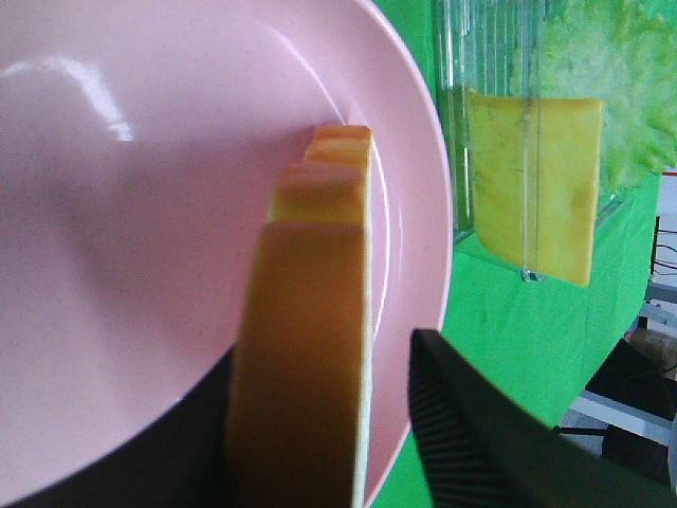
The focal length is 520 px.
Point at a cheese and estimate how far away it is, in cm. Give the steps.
Location: (553, 243)
Opposite edges: (528, 267), (535, 106)
Span in pixels = √((535 − 528)² + (267 − 106)²) = 161 px
Physical span ≈ 7.3 cm
Depth = focal length × physical span ÷ span in pixels = 520 × 7.3 ÷ 161 = 23.6 cm
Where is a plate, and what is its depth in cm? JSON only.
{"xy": [153, 116], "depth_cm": 14.1}
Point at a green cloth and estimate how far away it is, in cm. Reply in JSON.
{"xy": [536, 338], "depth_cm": 38.9}
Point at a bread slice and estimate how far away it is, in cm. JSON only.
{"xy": [297, 422], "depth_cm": 6.9}
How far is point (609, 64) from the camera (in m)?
0.299
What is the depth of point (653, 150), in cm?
30.1
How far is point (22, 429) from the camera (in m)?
0.131
